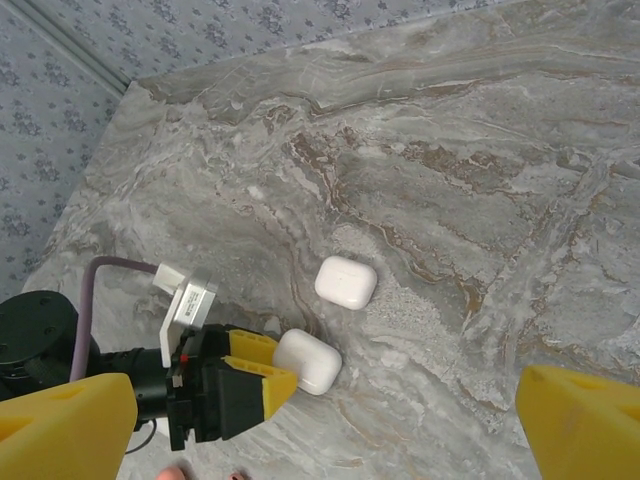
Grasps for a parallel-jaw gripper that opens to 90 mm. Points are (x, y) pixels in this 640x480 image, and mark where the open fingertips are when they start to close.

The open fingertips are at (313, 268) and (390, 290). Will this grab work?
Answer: Yes

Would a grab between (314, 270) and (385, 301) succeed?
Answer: Yes

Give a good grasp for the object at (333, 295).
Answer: [[334, 315], [360, 255]]

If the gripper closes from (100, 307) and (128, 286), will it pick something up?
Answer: Yes

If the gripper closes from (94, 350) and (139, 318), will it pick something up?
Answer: Yes

